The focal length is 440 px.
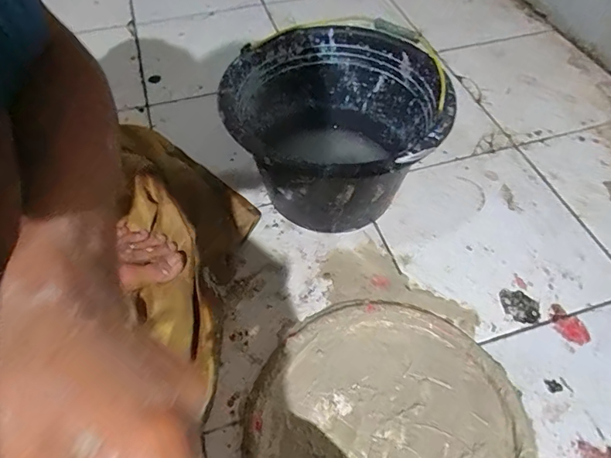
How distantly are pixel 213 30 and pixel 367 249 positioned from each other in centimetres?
69.5

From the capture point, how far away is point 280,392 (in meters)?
0.51

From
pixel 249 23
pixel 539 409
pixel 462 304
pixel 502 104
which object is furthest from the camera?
pixel 249 23

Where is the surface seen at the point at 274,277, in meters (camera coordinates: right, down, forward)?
(-0.043, 0.067, 0.615)

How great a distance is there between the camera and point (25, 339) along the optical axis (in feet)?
0.67

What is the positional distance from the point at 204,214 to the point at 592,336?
0.55 meters

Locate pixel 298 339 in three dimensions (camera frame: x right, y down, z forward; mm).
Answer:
(-9, 136, 544)

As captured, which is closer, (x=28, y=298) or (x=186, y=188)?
(x=28, y=298)

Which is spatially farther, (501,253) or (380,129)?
(380,129)

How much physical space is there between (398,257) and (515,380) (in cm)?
21.4

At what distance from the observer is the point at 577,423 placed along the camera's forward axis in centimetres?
50.4

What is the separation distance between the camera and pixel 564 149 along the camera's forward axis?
2.570 ft

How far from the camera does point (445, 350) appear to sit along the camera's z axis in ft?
1.79

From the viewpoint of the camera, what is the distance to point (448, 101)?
56.2 centimetres

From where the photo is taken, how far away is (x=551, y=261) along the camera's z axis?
624 mm

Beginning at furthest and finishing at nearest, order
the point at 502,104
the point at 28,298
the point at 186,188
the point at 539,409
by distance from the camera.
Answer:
the point at 502,104, the point at 186,188, the point at 539,409, the point at 28,298

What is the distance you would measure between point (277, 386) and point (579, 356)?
376 millimetres

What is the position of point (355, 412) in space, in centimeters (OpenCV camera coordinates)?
(5.7, 21.1, 50.7)

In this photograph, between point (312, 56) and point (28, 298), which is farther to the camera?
point (312, 56)

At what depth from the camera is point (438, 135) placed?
1.732 feet

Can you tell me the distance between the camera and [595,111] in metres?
0.83

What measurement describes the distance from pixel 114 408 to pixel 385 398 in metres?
0.39

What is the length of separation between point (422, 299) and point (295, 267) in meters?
0.18
